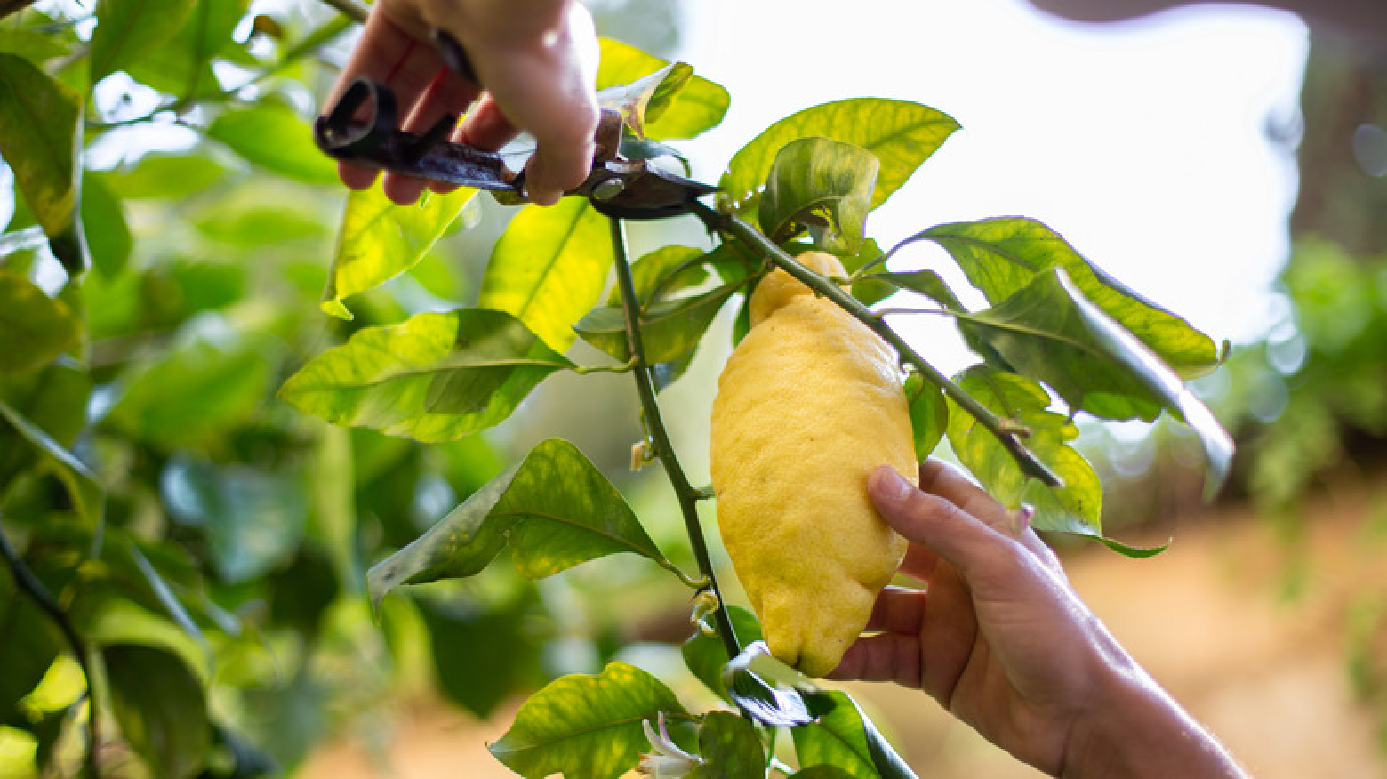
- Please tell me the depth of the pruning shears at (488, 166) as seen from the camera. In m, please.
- About 0.500 meters
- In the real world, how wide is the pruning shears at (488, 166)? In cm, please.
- About 4.9 centimeters
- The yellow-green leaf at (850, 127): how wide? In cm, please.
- About 4.9 centimeters
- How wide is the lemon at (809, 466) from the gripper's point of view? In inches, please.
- About 3.0 inches
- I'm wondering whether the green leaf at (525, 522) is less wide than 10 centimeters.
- Yes
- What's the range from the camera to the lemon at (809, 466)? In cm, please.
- About 47.7 centimeters
